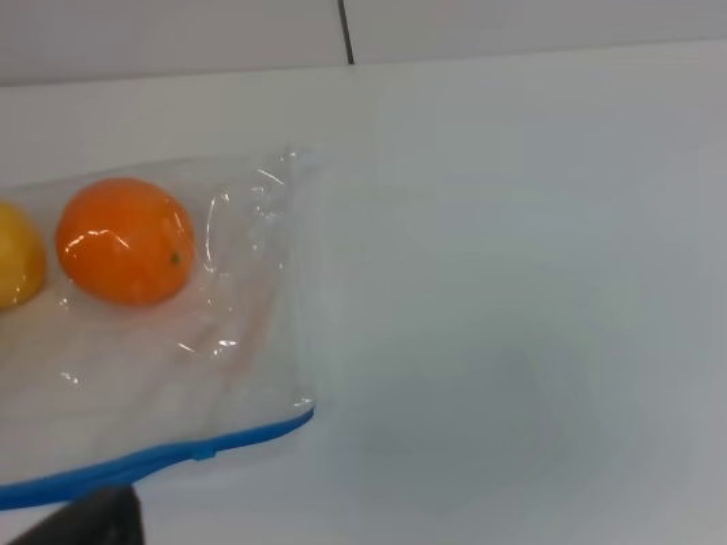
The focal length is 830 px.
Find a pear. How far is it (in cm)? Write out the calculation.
Position in the image: (15, 273)
Endpoints: (23, 213), (23, 303)
Size in pixels = 303 - 213 = 90 px
True size ≈ 5.3 cm
Distance from the camera = focal length · true size / size in pixels = 830 · 5.3 / 90 = 48.9 cm
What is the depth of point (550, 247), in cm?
50.5
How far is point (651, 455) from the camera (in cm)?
40.1
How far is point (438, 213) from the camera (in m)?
0.53
